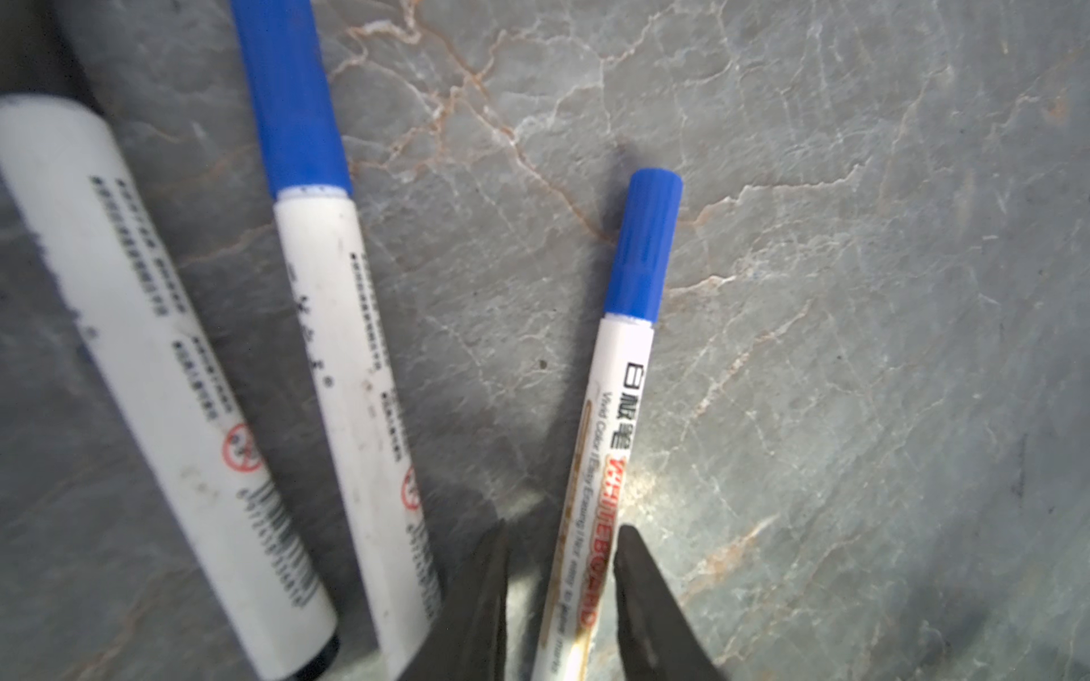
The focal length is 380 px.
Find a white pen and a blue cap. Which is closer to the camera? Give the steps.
White pen: at (206, 429), depth ≈ 6.7 cm
Blue cap: at (637, 280), depth ≈ 9.3 cm
Depths: 6.7 < 9.3
Closer to the camera: white pen
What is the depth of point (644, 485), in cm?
11.3
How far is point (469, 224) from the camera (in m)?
0.09
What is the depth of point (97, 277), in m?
0.06
